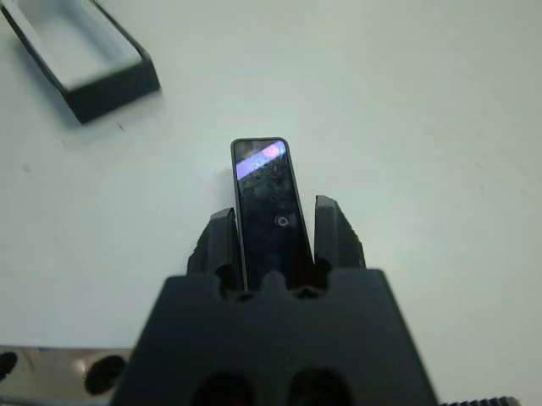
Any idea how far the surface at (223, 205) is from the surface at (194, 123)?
~0.056m
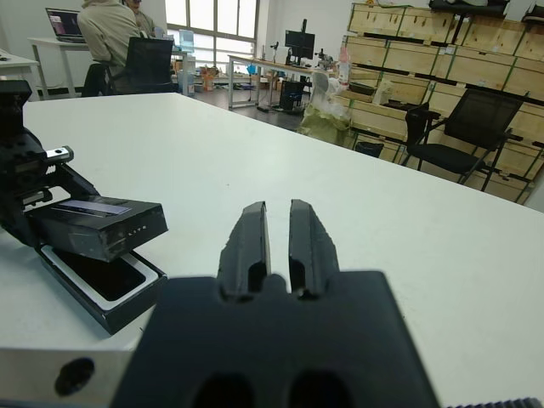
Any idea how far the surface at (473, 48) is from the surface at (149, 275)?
~3.096m
